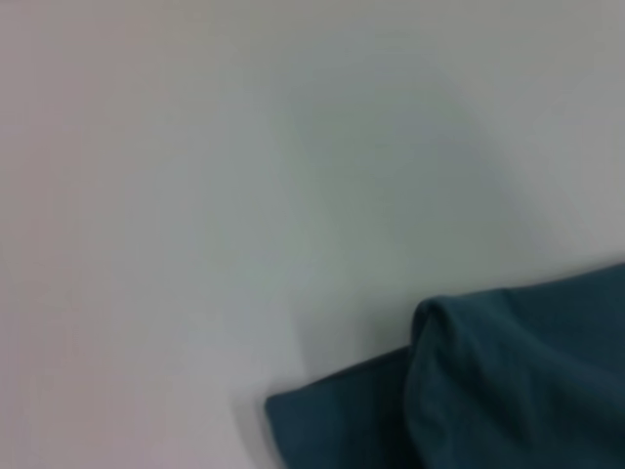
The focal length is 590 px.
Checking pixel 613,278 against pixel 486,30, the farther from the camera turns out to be pixel 486,30.
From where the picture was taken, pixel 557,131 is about 0.33 metres away.
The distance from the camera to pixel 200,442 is 0.21 metres.
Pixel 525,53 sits 0.36 metres from the camera.
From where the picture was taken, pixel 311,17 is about 0.34 metres away.
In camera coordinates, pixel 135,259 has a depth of 0.24 metres.
